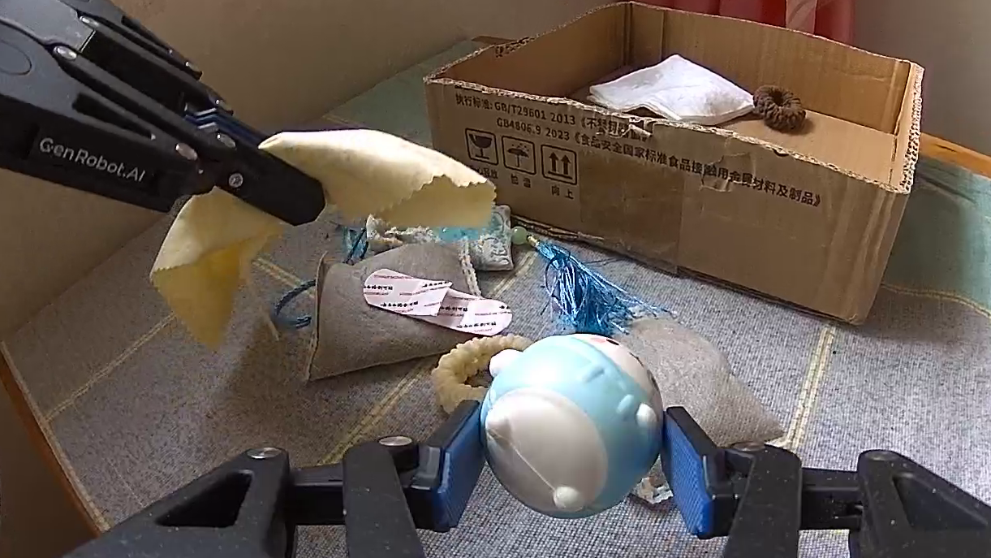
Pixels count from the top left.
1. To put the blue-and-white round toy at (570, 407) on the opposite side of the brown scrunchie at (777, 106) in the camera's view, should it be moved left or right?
right
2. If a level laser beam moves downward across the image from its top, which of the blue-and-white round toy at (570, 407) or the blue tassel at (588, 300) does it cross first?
the blue tassel
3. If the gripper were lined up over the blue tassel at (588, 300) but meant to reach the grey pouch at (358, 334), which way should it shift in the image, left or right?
left
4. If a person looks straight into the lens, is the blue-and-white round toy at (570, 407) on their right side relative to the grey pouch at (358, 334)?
no
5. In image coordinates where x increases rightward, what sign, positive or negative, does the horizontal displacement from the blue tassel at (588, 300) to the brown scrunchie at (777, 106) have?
positive
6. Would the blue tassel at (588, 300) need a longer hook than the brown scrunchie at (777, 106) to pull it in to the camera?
no
